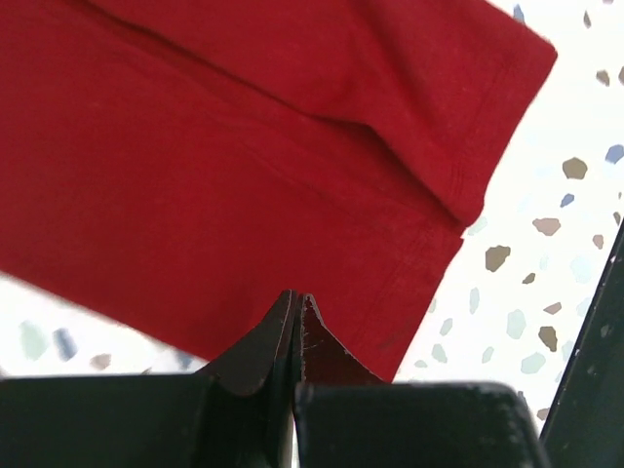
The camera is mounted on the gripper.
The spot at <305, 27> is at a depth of 195mm.
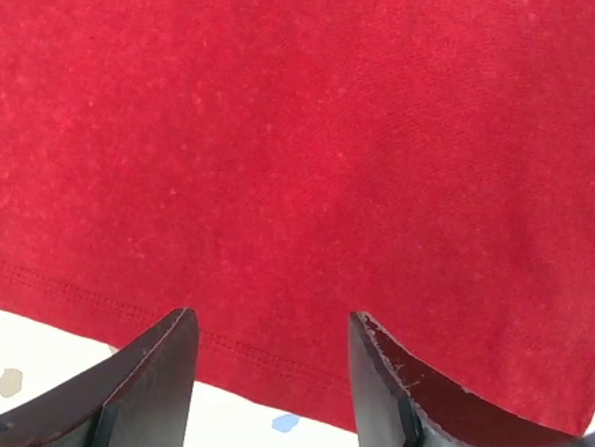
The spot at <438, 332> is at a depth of 228mm.
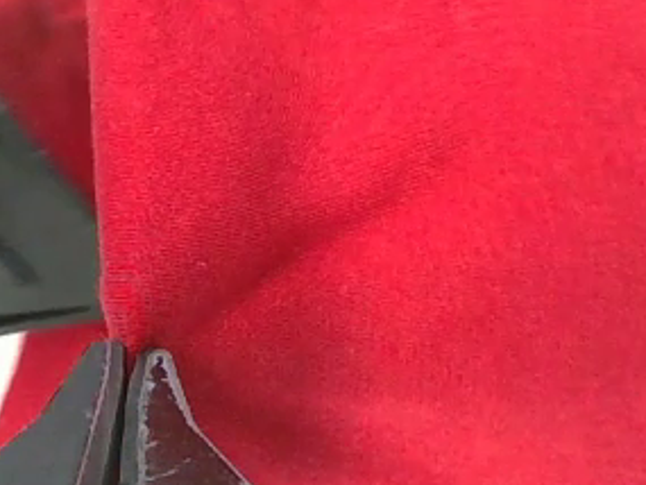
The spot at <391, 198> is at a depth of 175mm.
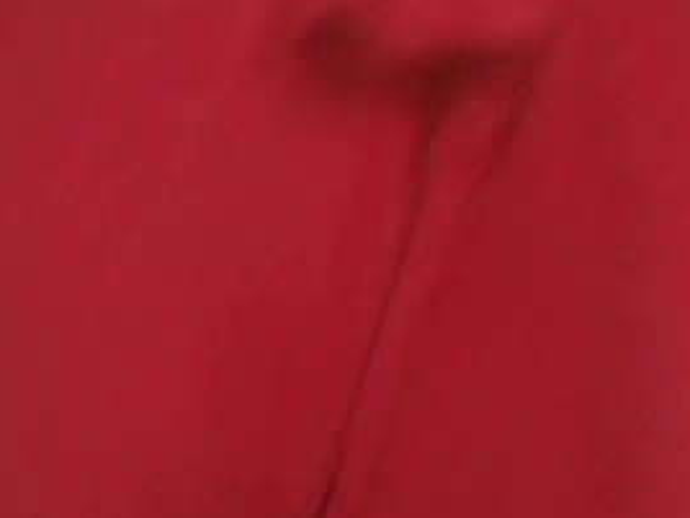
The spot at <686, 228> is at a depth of 237mm.
